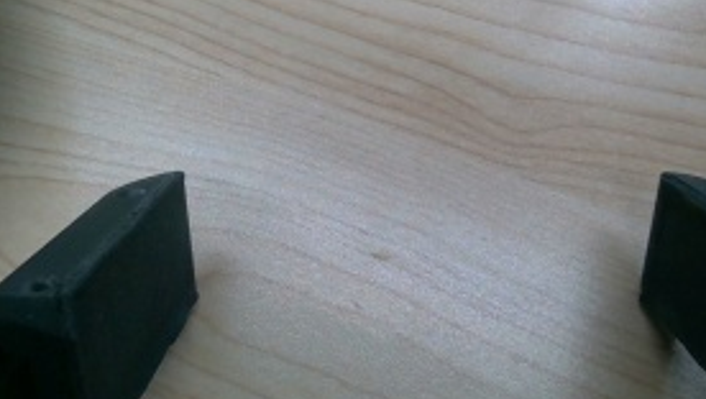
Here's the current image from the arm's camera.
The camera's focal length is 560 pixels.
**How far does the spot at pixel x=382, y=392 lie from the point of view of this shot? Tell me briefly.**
About 94mm.

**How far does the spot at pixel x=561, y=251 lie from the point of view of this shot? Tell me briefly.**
About 103mm.

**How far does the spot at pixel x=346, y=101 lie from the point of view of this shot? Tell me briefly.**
About 119mm.

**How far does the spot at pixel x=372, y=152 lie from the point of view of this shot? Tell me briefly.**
About 113mm.

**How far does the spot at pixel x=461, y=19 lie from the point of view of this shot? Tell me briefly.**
About 128mm.

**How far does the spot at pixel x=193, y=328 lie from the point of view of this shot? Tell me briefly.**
About 99mm.

